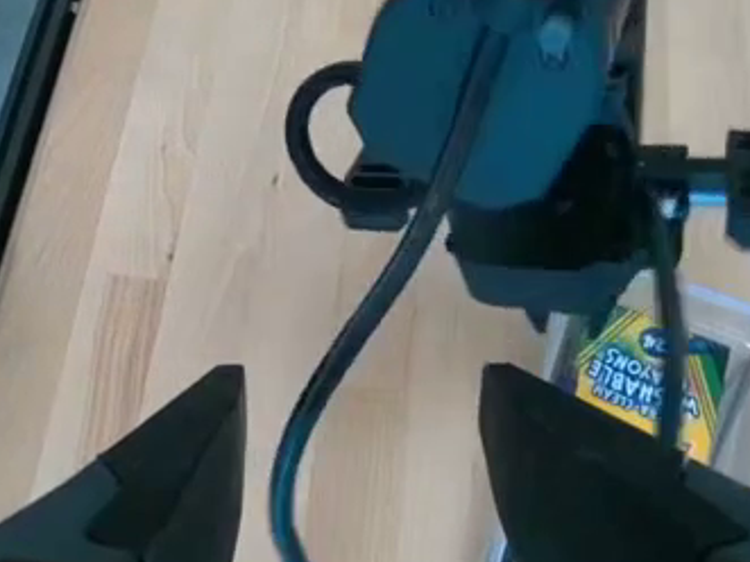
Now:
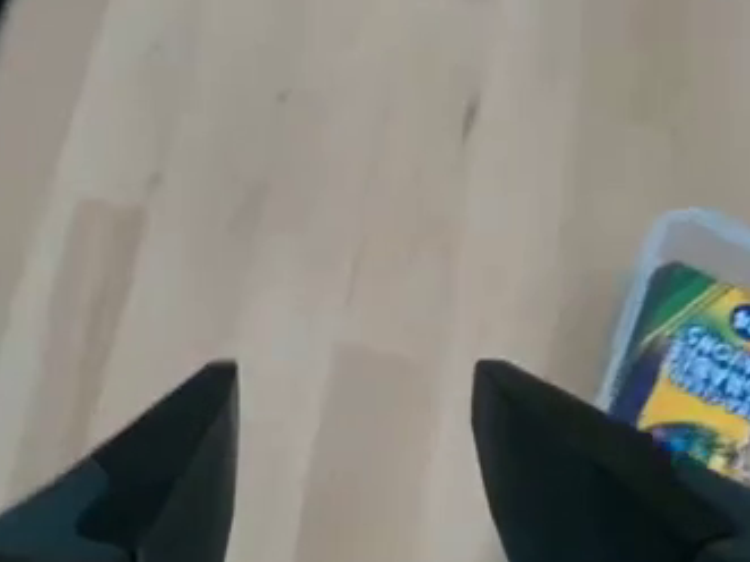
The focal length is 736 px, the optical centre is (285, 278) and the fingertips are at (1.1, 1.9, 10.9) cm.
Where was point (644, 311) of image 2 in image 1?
[568, 337]
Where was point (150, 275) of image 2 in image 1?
[170, 333]
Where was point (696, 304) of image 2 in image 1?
[612, 330]
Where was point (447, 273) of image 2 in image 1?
[413, 318]
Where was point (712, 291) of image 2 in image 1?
[625, 318]
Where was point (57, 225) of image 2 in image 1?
[94, 297]
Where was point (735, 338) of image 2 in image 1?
[644, 356]
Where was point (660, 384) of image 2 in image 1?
[586, 396]
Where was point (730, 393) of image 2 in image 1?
[642, 400]
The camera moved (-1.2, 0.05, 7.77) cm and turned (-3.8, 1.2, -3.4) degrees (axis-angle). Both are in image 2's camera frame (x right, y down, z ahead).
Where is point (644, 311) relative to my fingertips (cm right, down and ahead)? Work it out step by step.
Same point in image 1: (568, 337)
Lens distortion: small
Without the rotation = (568, 337) rotated by (3.8, -1.2, 3.4) degrees = (547, 304)
Parallax in x = 547 - 644 = -97 px
Pixels from centre = 547 - 285 = 262 px
Depth = (focal length * move right - pixels from centre * move ahead) / parallax = (736 * (-1.2) - 262 * 7.77) / (-97) = (-883.2 - 2035.74) / (-97) = -2918.94 / (-97) = 30.1 cm
Right of the camera = (x - centre x) * depth / focal length = (644 - 285) * 30.1 / 736 = 14.7 cm
Down from the camera = (y - centre y) * depth / focal length = (311 - 278) * 30.1 / 736 = 1.3 cm
From the fingertips = (right, down, depth) - fingertips = (14.7, 1.3, 30.1) - (1.1, 1.9, 10.9) = (13.6, -0.6, 19.2) cm
If I closed now, would that point be between the fingertips? no
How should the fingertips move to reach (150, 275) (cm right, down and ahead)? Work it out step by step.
Same point in image 1: (170, 333)
Lens distortion: small
Without the rotation = (170, 333) rotated by (3.8, -1.2, 3.4) degrees = (153, 277)
Parallax in x = 153 - 150 = 3 px, too small to triangulate
Estimated depth ~ 33.2 cm
Right of the camera = (x - centre x) * depth / focal length = (150 - 285) * 33.2 / 736 = -6.1 cm
Down from the camera = (y - centre y) * depth / focal length = (275 - 278) * 33.2 / 736 = -0.1 cm
From the fingertips = (right, down, depth) - fingertips = (-6.1, -0.1, 33.2) - (1.1, 1.9, 10.9) = (-7.2, -2.0, 22.3) cm
If I closed now, would that point be between the fingertips? no
